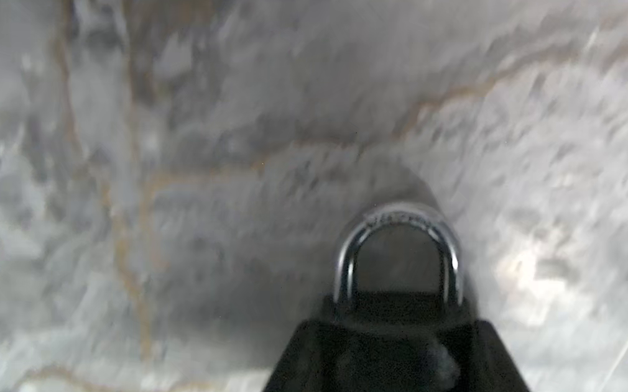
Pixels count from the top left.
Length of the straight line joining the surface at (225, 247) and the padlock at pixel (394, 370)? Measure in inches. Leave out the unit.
1.7
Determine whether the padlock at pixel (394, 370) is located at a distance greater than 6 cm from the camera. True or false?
true
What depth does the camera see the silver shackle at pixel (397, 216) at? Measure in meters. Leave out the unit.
0.090
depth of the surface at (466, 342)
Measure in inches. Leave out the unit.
3.4
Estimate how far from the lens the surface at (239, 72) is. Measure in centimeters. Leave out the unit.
8.6
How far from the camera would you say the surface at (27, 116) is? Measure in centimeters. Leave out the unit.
9.7
